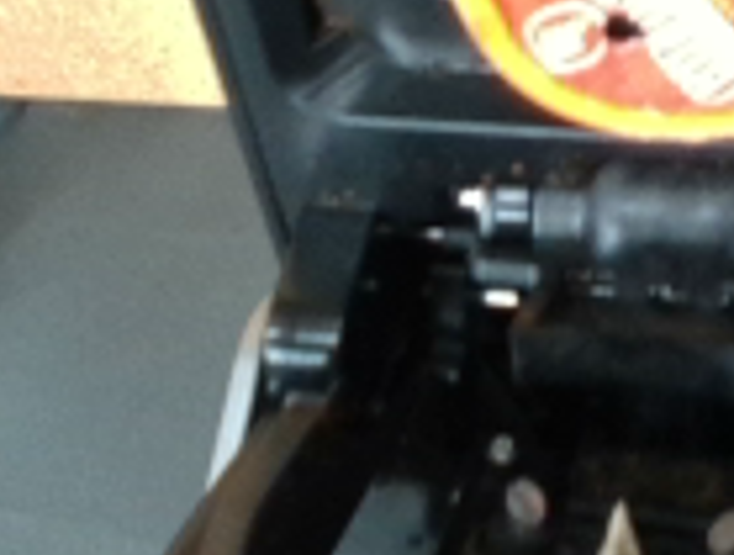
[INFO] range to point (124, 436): 22in
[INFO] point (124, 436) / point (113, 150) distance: 6in
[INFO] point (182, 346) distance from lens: 23in
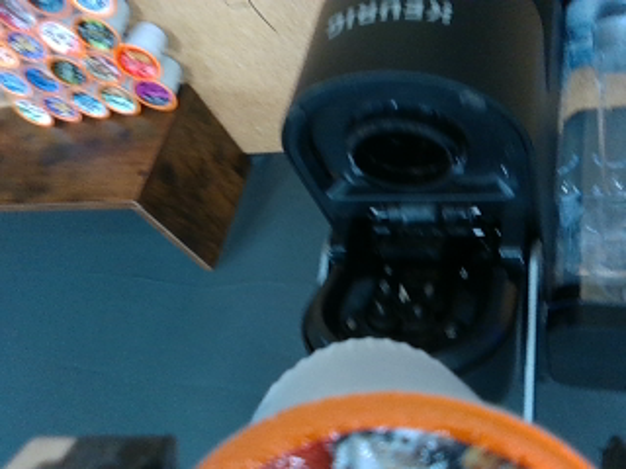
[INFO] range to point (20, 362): 30in
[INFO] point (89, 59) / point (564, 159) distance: 20in
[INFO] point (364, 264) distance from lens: 13in
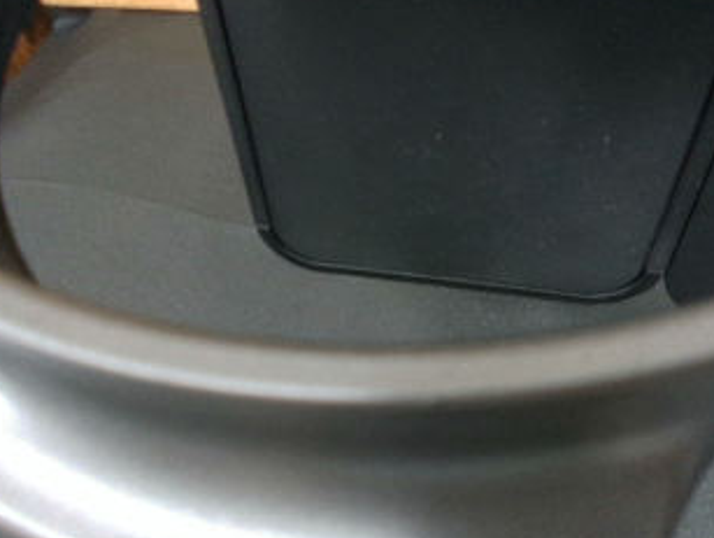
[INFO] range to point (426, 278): 9in
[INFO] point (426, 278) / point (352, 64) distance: 3in
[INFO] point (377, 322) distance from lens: 13in
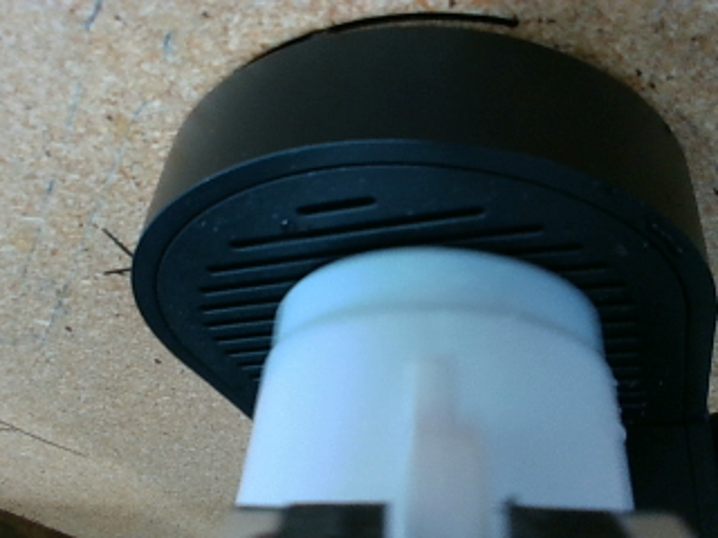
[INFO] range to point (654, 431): 7in
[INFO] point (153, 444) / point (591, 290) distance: 10in
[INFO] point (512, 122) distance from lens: 4in
